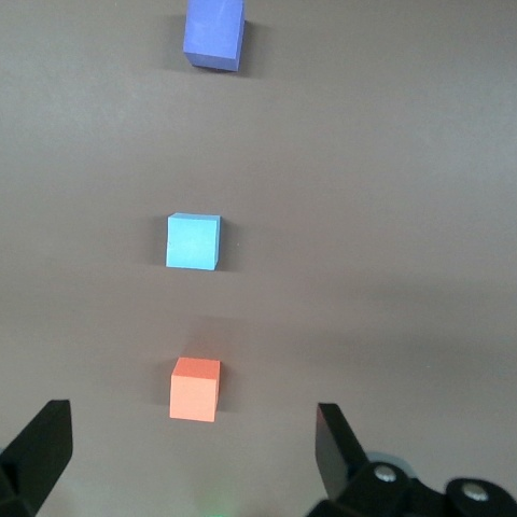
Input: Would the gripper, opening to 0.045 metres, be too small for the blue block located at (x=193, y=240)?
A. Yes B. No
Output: A
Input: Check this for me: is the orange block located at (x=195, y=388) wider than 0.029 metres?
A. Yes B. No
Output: A
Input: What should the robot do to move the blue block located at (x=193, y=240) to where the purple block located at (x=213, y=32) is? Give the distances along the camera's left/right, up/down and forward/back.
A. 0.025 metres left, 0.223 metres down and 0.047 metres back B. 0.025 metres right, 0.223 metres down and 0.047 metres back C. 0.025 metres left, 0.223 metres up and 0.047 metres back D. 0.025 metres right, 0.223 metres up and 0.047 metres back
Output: D
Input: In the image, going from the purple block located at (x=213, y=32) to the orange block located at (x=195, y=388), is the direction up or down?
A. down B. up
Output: A
